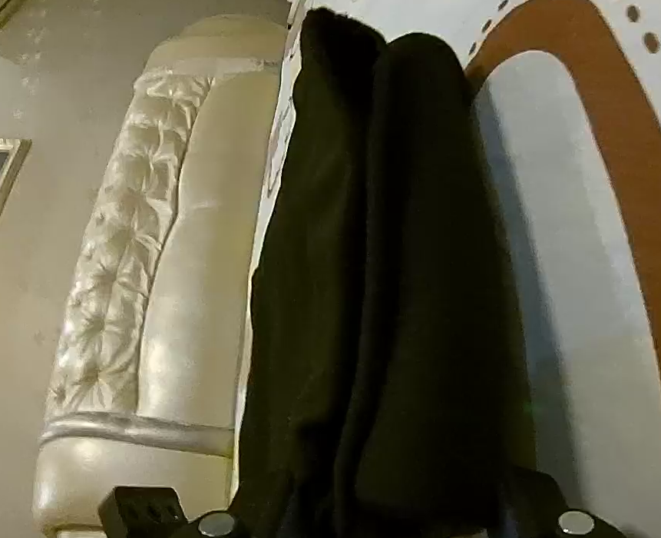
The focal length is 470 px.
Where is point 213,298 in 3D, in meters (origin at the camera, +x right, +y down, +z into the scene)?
(-0.301, 0.071, 1.190)

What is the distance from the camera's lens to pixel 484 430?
0.303 ft

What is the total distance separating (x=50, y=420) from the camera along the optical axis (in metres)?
1.067

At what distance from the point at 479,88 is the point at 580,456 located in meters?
0.134

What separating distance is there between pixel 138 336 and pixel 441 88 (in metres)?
1.168

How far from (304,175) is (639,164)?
0.115 m

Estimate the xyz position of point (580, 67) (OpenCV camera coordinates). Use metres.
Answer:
(0.064, -0.056, 0.106)

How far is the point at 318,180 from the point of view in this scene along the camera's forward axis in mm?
153

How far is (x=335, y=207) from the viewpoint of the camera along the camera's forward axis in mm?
133

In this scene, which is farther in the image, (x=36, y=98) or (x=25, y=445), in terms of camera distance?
(x=36, y=98)

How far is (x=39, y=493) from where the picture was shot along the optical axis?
97.7 centimetres

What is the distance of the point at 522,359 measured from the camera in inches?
4.54

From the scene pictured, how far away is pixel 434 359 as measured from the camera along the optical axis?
9.8cm

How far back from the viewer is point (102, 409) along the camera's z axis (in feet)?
3.422

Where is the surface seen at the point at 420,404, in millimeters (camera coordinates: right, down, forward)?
(18, 28, 93)

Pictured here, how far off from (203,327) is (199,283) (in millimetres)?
121

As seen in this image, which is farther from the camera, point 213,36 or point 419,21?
point 213,36

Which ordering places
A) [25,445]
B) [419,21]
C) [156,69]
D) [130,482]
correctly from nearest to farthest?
[419,21], [130,482], [25,445], [156,69]

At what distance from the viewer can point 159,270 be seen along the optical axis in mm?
1242

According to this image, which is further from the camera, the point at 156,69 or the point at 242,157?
the point at 156,69

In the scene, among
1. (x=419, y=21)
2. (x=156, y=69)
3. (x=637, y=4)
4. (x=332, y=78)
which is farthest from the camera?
(x=156, y=69)

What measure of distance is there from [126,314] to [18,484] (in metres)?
0.684

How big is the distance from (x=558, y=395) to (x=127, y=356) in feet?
3.915
